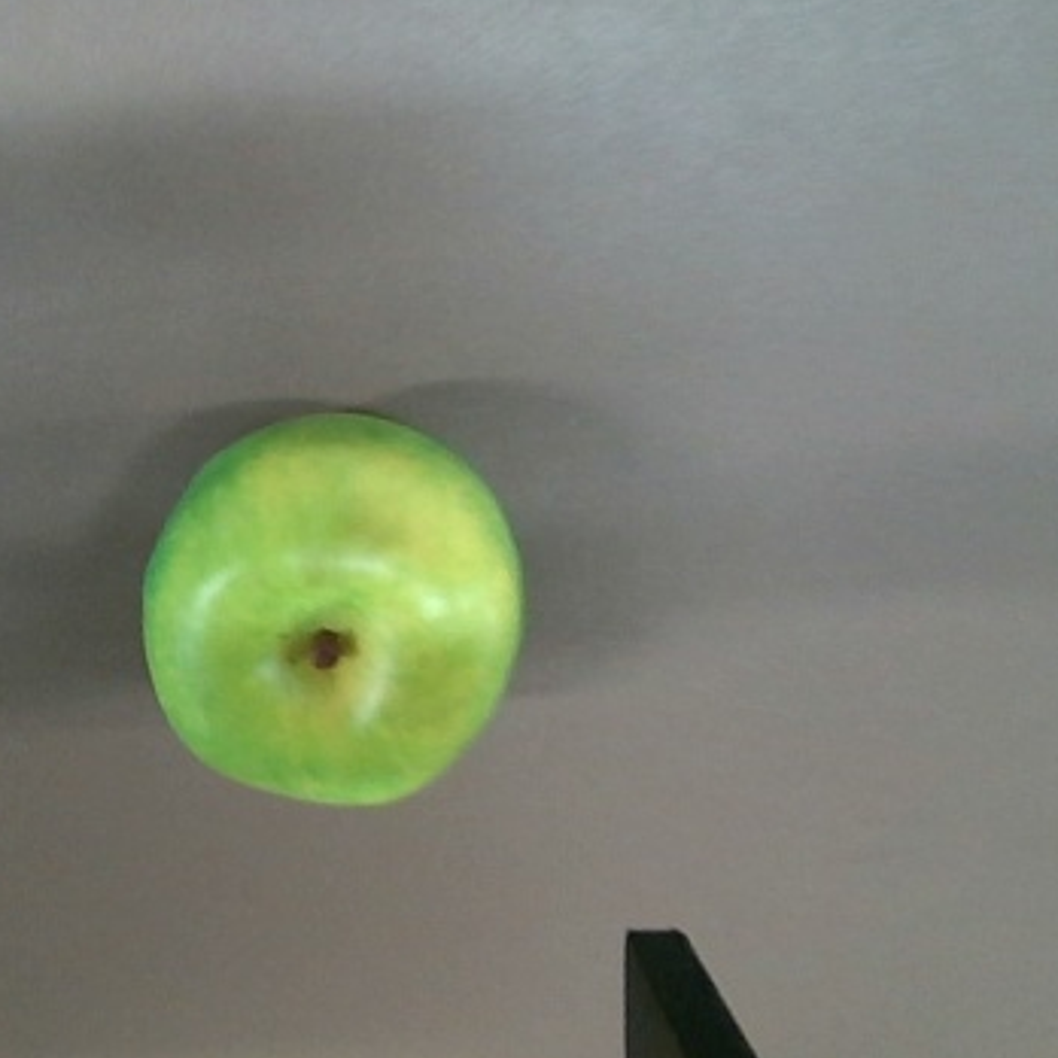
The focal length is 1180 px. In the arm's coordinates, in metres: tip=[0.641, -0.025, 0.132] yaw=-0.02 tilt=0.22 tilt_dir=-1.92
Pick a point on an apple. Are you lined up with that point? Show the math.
Apple: pixel (332, 606)
Where the gripper would land: (323, 722)
Offset right in the image ≈ 0.002 m
Offset up in the image ≈ 0.024 m
Image right, in the arm's axes = (cos(yaw), sin(yaw)) = (cos(-0.02), sin(-0.02)) = (1.000, -0.020)
Image up, in the arm's axes = (-sin(yaw), cos(yaw)) = (0.020, 1.000)
Move = offset right * image right + offset up * image up = 0.002 * (1.000, -0.020) + 0.024 * (0.020, 1.000) = (0.002, 0.024) m
New position = tip + move = (0.641, -0.025) + (0.002, 0.024) = (0.643, -0.001) m
Length of the move = sqrt(0.002^2 + 0.024^2) = 0.024 m
Lined up (within 0.02 m)? 0.024 >= 0.02, so no
